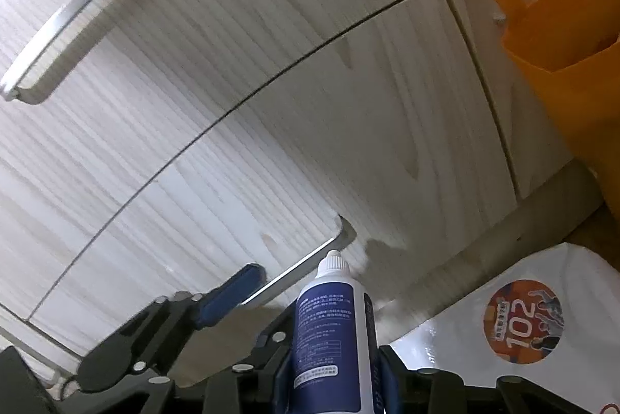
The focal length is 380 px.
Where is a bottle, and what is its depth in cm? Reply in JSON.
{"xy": [336, 407], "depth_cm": 10.2}
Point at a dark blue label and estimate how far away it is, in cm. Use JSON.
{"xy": [325, 356], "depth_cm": 11.6}
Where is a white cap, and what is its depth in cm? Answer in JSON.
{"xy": [334, 263], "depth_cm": 16.3}
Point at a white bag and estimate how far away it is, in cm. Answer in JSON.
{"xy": [561, 321], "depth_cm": 32.6}
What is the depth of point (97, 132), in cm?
16.2
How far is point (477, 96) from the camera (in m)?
0.23
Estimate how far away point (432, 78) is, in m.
0.21
